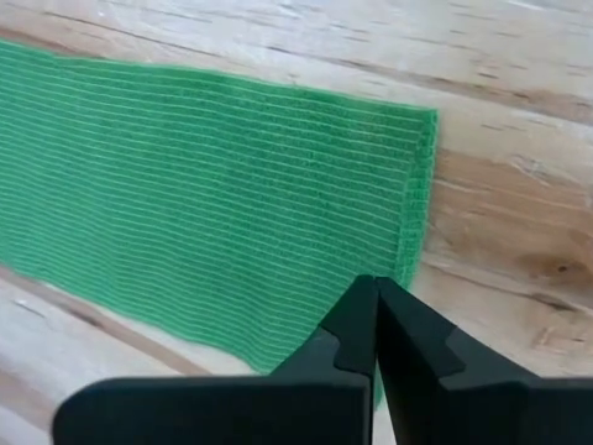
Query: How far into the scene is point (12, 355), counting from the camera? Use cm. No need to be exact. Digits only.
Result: 23
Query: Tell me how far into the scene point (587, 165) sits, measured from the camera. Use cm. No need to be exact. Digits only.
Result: 9
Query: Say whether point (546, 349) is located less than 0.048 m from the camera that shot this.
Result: no
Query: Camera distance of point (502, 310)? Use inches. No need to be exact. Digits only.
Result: 4
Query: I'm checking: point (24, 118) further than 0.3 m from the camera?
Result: no
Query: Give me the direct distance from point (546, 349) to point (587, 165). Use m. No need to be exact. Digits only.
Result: 0.05
